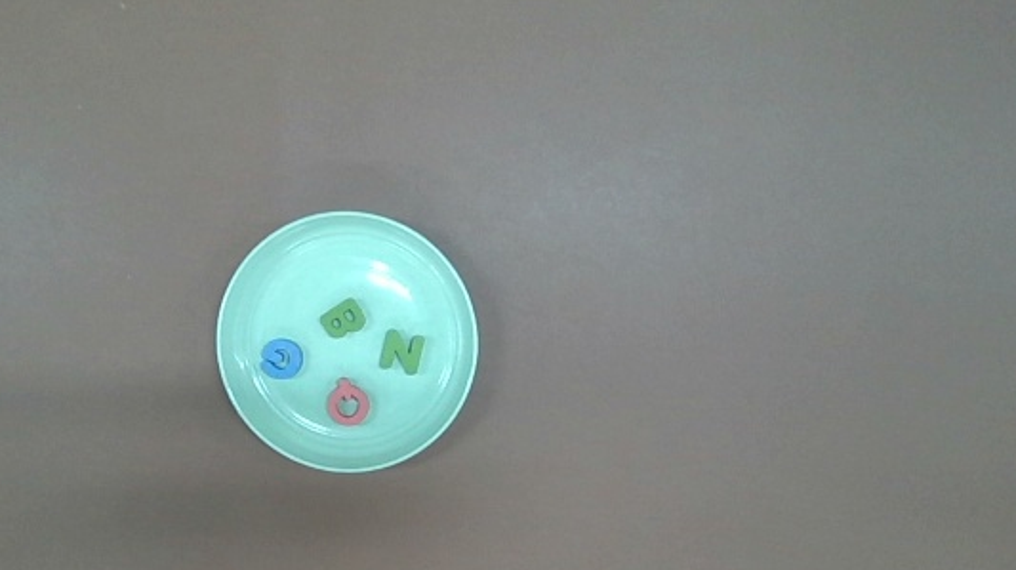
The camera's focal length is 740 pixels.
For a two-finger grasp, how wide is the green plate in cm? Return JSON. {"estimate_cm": 19.9}
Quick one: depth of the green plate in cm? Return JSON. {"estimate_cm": 57.0}
